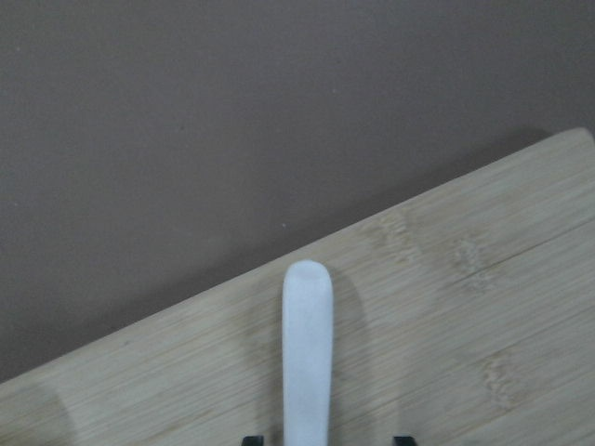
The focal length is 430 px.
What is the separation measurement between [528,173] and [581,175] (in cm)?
2.1

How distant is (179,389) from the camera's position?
155mm

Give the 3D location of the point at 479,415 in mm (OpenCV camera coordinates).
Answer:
(67, 71, 160)

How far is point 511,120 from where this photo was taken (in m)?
0.176

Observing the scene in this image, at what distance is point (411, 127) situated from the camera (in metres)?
0.174

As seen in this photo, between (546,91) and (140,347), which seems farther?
(546,91)

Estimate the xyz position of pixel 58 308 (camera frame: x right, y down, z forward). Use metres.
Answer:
(-0.093, 0.032, 0.168)

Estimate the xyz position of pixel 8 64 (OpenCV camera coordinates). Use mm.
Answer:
(-112, -63, 167)

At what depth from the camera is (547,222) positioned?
161 mm

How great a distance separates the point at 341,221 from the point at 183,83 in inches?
3.26

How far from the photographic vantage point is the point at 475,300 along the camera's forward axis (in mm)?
160

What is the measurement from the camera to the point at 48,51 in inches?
6.59

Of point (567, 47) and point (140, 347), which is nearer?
point (140, 347)

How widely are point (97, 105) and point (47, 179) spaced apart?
0.035 m

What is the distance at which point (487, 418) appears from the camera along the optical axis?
0.160 meters

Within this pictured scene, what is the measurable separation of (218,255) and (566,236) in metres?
0.132

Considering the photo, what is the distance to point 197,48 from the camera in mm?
170

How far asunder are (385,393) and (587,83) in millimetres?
150

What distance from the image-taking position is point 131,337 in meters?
0.154

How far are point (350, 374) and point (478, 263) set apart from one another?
0.062 meters
